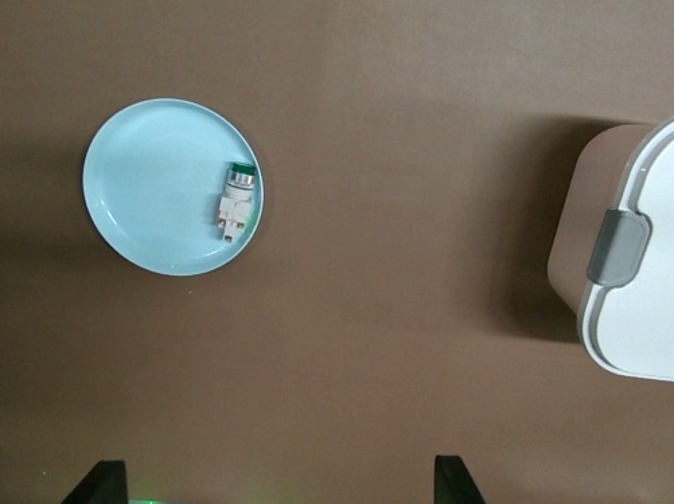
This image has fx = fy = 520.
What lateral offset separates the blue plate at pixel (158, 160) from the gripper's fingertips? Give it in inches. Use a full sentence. Seen from the wrist camera, the blue plate at pixel (158, 160) is offset from the fingertips by 6.1 inches to the left.
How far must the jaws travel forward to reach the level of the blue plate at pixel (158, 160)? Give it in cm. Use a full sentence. The along-axis distance from the fingertips to the blue plate at pixel (158, 160) works out to 38.8 centimeters.
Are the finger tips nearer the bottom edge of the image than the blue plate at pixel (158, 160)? Yes.
